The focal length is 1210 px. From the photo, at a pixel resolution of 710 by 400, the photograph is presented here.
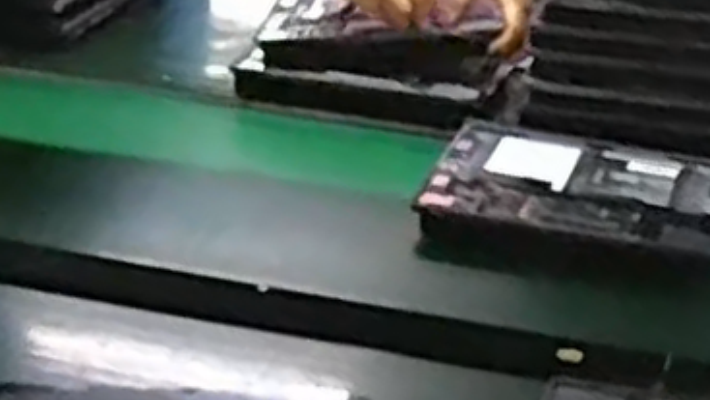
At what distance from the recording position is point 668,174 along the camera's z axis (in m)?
1.02

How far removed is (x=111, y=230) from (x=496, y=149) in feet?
1.44

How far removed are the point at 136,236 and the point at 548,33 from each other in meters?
0.47

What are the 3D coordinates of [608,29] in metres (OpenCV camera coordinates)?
(0.234, -0.157, 1.108)

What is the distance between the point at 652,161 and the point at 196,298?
41.4cm

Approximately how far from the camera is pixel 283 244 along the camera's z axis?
122.8 centimetres

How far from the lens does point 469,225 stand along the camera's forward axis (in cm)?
99.0

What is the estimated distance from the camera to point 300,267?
3.964ft

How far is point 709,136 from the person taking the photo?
112.1 cm

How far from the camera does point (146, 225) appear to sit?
128.1cm

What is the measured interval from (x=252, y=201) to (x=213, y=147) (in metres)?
0.07

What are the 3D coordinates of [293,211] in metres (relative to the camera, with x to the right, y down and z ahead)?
(-0.061, 0.012, 1.230)

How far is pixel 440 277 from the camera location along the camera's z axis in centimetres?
101.1

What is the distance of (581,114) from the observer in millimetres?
1165

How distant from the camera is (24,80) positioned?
1.33 m

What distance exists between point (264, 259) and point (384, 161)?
15.9 cm

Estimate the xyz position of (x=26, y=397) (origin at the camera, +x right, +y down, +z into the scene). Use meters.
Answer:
(-0.215, 0.130, 0.817)
